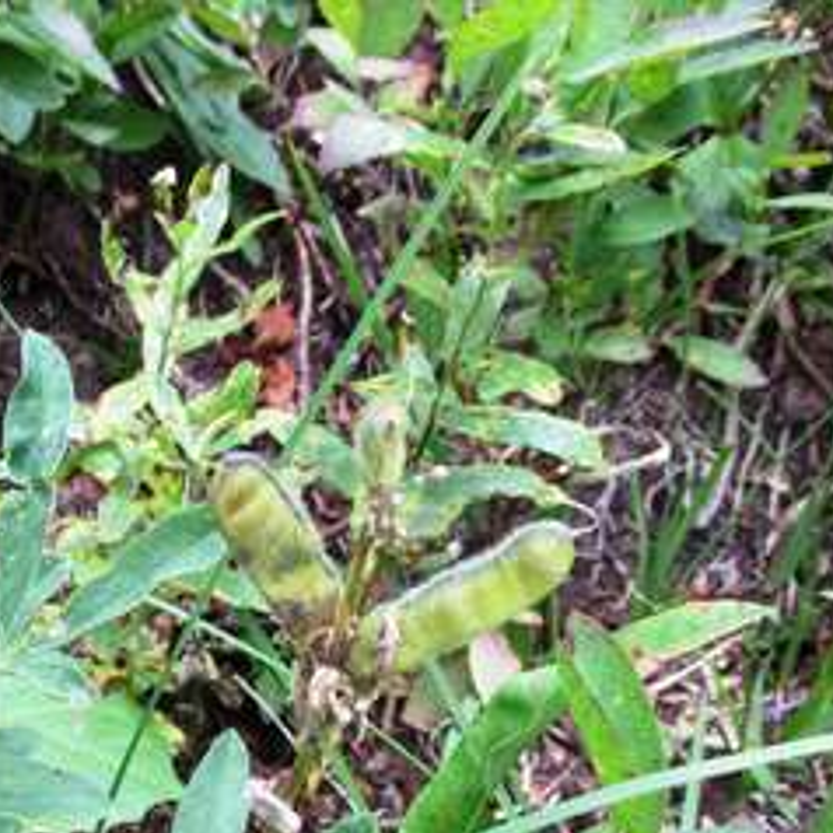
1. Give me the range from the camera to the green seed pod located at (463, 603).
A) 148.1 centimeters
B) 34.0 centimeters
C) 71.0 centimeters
B
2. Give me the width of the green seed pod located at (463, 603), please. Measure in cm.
0.9 centimeters.
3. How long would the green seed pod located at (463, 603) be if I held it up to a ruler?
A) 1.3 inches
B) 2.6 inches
A
